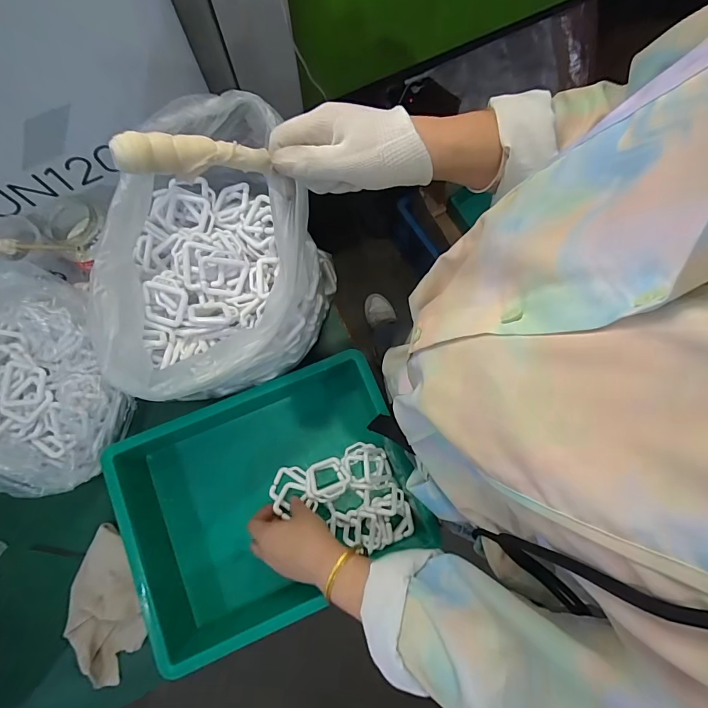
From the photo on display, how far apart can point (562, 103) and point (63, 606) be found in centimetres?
79.5

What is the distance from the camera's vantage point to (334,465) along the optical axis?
54.8cm

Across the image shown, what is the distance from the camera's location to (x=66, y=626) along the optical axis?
51.5 cm

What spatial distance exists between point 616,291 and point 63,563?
0.694m

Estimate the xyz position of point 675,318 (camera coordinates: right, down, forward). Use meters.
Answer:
(0.122, -0.014, 0.152)

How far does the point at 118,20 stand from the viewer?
0.387m

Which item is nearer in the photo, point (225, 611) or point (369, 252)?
point (225, 611)

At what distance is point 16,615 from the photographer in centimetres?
52.7

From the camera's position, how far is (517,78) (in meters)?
1.313

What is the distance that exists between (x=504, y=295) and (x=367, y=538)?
0.413 metres

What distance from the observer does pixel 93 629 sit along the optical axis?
0.505 metres

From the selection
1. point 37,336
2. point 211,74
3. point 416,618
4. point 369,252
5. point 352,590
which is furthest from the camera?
point 369,252

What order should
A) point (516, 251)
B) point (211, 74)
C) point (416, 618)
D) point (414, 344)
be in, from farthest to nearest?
point (211, 74) → point (416, 618) → point (414, 344) → point (516, 251)

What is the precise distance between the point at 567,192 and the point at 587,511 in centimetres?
15.5

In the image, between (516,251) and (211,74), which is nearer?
(516,251)

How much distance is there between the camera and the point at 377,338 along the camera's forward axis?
1.294 m

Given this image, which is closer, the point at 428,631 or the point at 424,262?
the point at 428,631

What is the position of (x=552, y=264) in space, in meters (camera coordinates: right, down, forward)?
(0.100, -0.045, 0.200)

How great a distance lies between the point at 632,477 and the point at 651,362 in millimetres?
45

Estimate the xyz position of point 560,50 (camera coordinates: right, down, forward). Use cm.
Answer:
(67.9, -100.2, 131.3)

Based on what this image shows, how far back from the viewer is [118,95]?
0.446m

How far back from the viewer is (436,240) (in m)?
1.247

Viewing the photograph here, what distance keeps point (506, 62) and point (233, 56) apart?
115.9 cm
